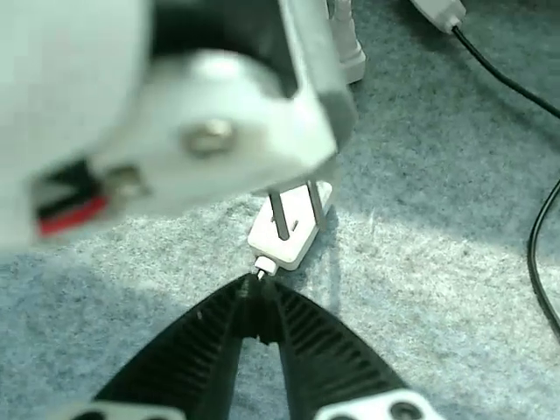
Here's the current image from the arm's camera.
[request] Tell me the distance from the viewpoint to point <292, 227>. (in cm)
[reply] 19.9
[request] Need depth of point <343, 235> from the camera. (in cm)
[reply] 21.6
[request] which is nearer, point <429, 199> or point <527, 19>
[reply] point <429, 199>
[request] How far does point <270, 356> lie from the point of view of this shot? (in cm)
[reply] 19.5
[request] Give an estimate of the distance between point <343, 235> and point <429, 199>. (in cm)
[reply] 5.3
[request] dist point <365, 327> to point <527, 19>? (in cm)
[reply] 23.8
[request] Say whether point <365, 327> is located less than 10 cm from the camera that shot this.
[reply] No.
